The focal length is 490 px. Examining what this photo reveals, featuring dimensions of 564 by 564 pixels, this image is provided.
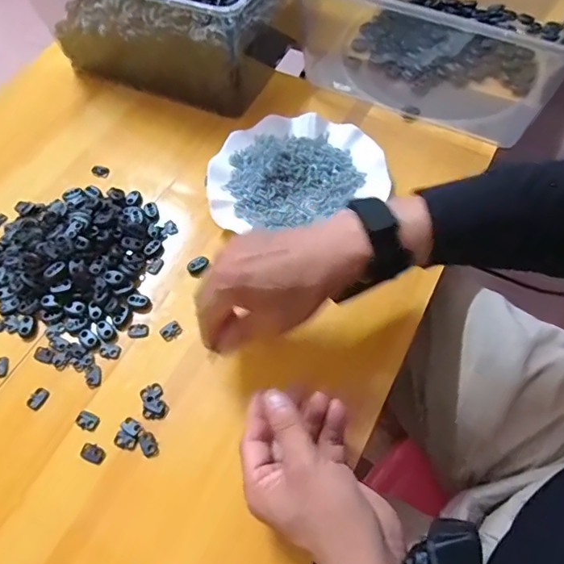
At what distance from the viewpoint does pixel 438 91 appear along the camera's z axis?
2.006ft

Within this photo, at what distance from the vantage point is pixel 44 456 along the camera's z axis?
0.389 m

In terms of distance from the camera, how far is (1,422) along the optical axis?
40.6 centimetres

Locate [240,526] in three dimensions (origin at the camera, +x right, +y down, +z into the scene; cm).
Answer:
(-3.1, 18.3, 36.3)

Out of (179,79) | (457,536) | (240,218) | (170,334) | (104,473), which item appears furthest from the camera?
(179,79)

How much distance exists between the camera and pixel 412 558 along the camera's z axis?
0.290m

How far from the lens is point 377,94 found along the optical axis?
0.624 metres

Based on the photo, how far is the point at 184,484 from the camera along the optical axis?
37.7 centimetres

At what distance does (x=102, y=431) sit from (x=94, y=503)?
56 mm

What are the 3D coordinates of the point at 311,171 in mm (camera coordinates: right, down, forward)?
(31, -117, 519)

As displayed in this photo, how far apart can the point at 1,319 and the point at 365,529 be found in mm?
370

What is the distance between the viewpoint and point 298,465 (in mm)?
312

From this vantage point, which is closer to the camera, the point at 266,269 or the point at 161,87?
the point at 266,269

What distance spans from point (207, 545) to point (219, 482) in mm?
43

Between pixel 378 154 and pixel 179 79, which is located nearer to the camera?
pixel 378 154

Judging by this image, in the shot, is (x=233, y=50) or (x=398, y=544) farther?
(x=233, y=50)

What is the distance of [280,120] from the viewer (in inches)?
21.98

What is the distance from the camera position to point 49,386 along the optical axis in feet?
1.384

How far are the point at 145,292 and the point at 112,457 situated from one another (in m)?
0.153

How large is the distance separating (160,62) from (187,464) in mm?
437

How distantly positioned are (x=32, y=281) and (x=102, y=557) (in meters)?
0.247

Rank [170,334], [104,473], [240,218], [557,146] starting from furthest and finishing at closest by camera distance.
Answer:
[557,146] → [240,218] → [170,334] → [104,473]

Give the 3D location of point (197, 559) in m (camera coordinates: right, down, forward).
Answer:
(-0.061, 0.200, 0.349)
